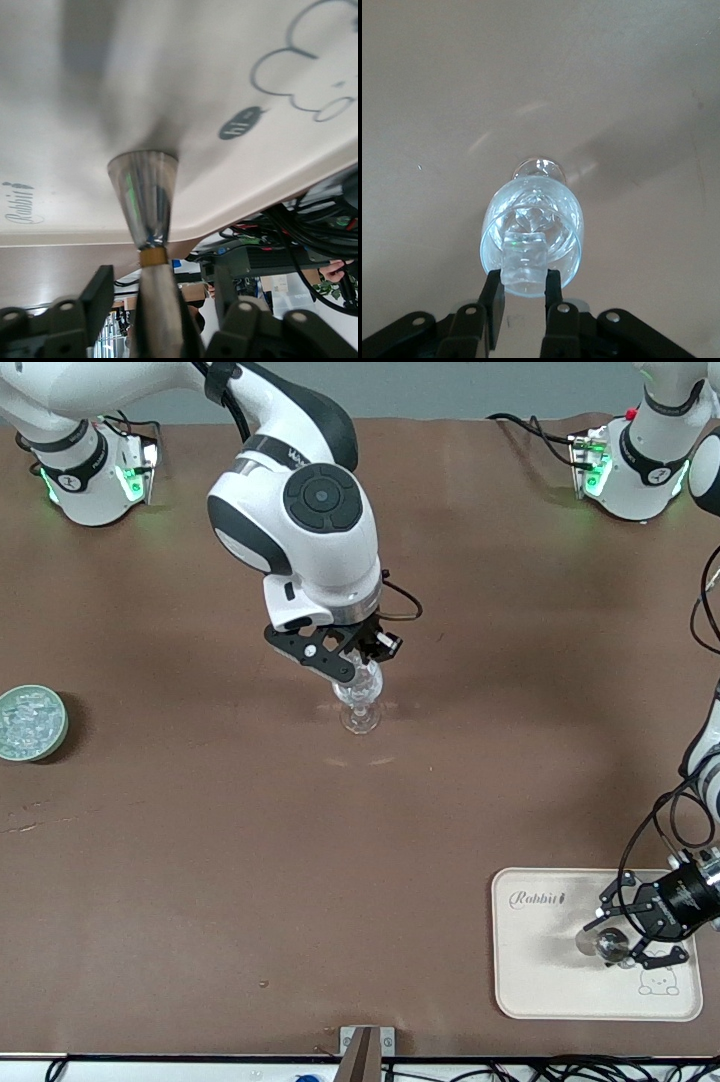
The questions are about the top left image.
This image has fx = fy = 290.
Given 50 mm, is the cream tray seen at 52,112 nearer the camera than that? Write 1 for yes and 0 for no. 0
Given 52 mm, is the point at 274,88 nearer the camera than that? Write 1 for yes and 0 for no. 0
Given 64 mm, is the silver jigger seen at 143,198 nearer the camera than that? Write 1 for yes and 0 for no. 0
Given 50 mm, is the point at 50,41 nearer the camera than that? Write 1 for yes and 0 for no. 0
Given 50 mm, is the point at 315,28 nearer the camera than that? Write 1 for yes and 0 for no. 0
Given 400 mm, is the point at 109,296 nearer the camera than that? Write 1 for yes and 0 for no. 1
